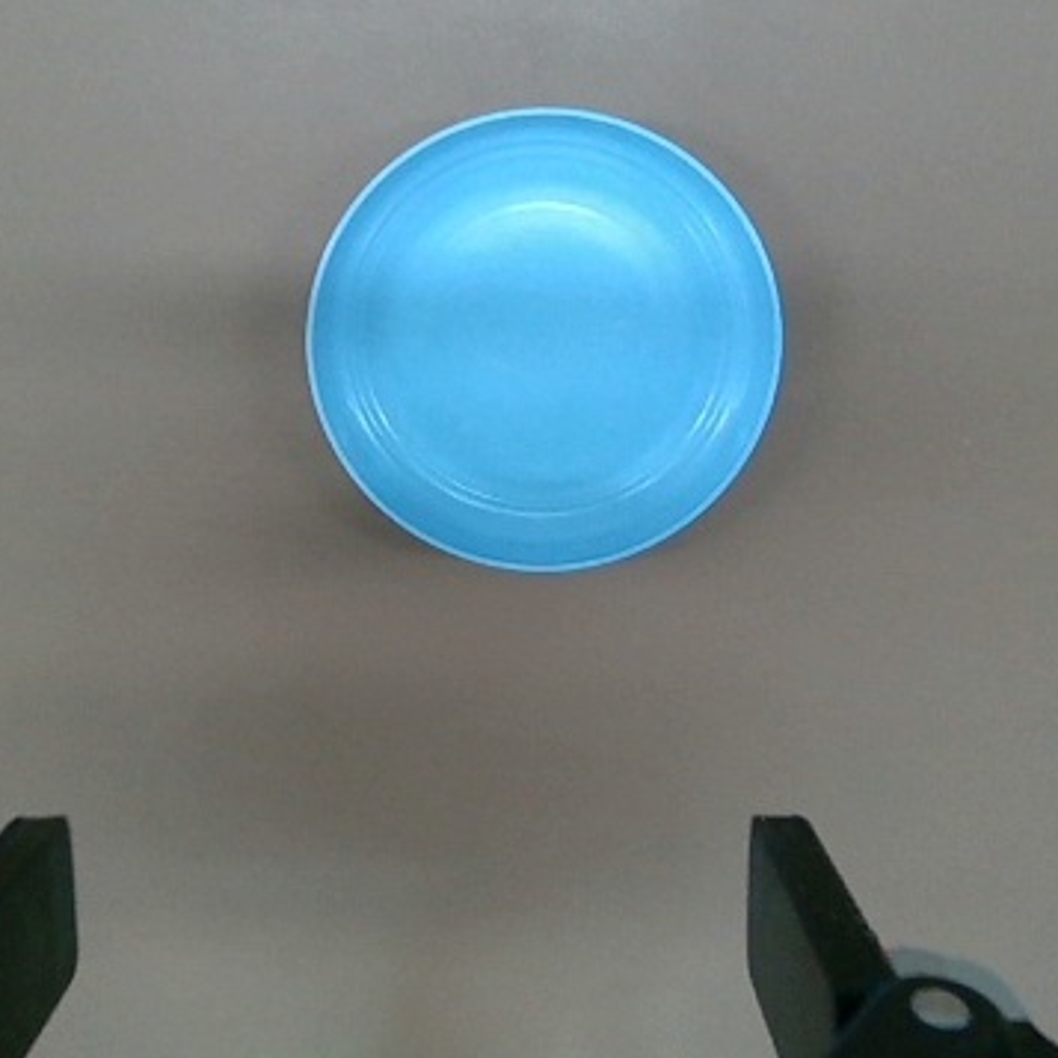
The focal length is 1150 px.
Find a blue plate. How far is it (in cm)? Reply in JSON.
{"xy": [546, 312], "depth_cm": 49.4}
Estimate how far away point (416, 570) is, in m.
0.53
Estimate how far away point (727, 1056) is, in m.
0.60
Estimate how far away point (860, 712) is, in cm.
54.9
